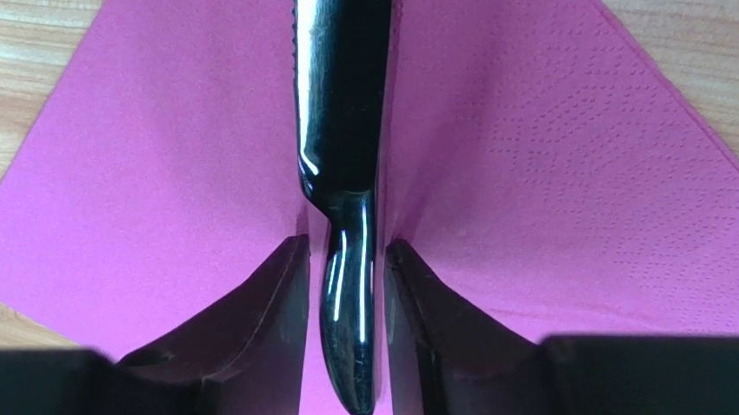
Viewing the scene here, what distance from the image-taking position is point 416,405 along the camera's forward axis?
79mm

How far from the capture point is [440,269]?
0.511ft

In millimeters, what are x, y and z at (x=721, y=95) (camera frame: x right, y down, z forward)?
(70, -22, 113)

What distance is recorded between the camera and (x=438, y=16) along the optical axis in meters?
0.108

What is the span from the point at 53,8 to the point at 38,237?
3.20 inches

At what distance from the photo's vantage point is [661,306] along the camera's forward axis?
155mm

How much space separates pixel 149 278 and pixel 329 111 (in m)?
0.094

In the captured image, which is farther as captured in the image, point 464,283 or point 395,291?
point 464,283

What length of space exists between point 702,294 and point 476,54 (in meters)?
0.093

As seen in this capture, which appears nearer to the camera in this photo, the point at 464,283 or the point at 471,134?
the point at 471,134

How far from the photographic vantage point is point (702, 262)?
14.3cm

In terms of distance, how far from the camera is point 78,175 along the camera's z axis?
0.149 meters

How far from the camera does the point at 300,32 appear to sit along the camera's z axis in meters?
0.110

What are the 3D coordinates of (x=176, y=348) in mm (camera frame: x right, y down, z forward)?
(-27, 19, 77)

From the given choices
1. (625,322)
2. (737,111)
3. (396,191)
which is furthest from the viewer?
(625,322)

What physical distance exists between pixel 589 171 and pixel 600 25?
0.116 feet

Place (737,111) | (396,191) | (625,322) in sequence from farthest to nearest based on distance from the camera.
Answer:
1. (625,322)
2. (396,191)
3. (737,111)

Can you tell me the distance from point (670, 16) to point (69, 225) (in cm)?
16.2

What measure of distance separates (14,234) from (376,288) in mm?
114

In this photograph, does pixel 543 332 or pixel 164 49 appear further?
pixel 543 332

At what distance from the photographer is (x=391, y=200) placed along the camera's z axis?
0.142 metres

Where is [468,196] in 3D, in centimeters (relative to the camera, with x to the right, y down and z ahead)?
(2.4, -0.3, 13.7)

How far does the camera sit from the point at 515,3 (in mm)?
105
